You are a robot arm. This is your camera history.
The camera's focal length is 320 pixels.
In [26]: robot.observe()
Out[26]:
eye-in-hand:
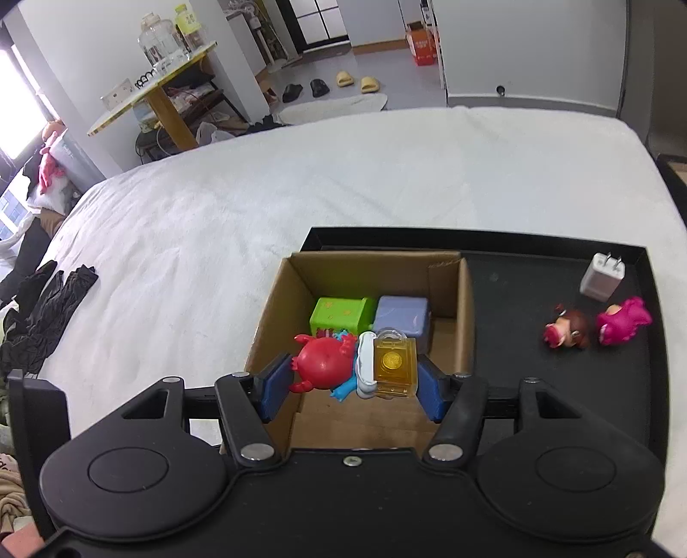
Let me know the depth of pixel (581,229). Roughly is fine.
12 inches

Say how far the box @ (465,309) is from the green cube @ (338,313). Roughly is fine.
4 inches

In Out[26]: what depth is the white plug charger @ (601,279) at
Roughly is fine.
9 inches

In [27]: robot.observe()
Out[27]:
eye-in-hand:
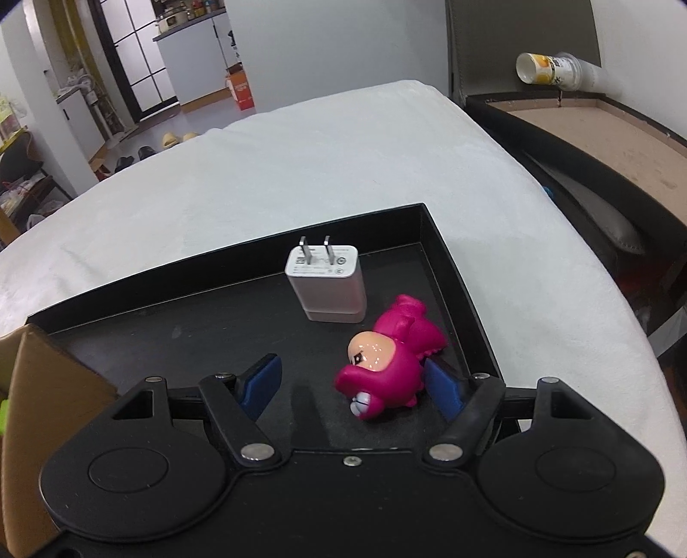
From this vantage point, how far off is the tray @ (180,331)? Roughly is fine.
8 inches

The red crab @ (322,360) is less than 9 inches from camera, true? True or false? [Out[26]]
True

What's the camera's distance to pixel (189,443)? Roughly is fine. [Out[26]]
2 inches

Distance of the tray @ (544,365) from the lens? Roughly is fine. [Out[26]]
10 inches

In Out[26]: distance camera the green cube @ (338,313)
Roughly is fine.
11 inches

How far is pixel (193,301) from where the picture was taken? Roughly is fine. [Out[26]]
16 inches

